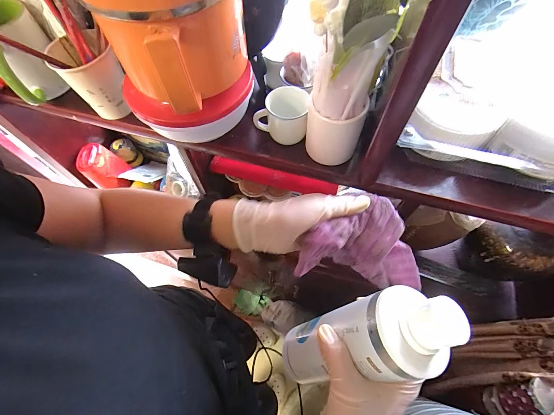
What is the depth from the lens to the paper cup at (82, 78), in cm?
35.5
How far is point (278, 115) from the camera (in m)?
0.32
